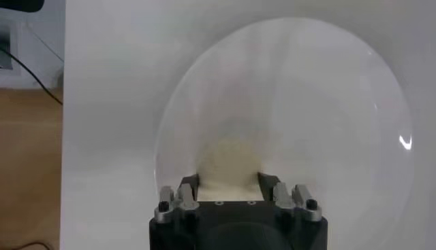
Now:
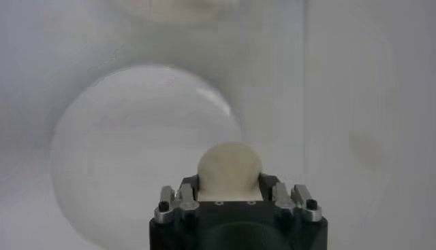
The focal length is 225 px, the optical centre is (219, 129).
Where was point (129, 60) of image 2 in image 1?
[265, 11]
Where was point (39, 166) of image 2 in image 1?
[139, 156]
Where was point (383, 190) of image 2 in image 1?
out of view
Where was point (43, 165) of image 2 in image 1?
[144, 155]
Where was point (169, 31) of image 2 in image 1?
out of view
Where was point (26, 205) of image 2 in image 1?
[122, 206]
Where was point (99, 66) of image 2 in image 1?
[225, 18]
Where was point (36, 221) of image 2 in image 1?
[132, 229]
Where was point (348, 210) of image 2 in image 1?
out of view
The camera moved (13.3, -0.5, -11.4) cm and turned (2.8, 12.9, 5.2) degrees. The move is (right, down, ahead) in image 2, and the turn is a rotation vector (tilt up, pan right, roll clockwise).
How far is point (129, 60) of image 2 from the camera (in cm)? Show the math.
In image 1: (265, 11)
Lens distortion: small
With the camera's turn undone = (265, 11) rotated by (-2.8, -12.9, -5.2) degrees = (203, 25)
Shift in x = 203 − 129 = 74 px
Pixels from centre = 203 − 219 = -16 px
Depth = (focal length × move right − pixels from centre × move ahead) ÷ shift = (225 × 13.3 − (-16) × (-11.4)) ÷ 74 = (2992.5 − 182.4) ÷ 74 = 2810.1 ÷ 74 = 38.0 cm
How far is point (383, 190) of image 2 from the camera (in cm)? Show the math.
In image 1: out of view, so can't triangulate
Depth ≈ 39.2 cm
